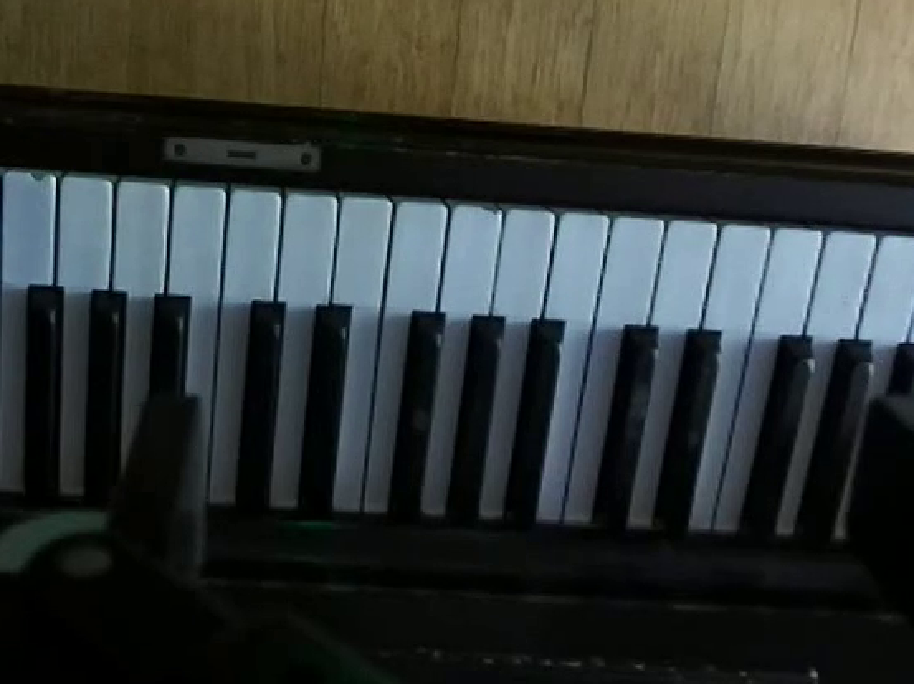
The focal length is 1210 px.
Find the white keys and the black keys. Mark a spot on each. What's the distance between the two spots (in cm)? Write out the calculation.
White keys: at (309, 247), depth ≈ 52.5 cm
Black keys: at (478, 413), depth ≈ 54.8 cm
Gap in the image plane ≈ 10.7 cm
Depth gap = 54.8 − 52.5 = 2.3 cm
Total distance = √(gap in the image plane² + depth gap²) = √(10.7² + 2.3²) = 10.9 cm
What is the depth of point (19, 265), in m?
0.52
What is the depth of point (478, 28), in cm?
127.0
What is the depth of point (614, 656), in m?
0.53
